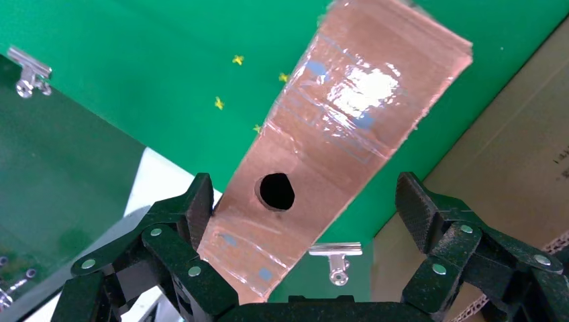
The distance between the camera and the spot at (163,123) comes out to 44.8 centimetres.
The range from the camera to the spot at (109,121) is 47.5 centimetres.
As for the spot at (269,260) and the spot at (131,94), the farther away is the spot at (131,94).
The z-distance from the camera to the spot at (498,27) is 29.2 centimetres.
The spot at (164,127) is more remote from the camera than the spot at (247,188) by 30.4 centimetres.
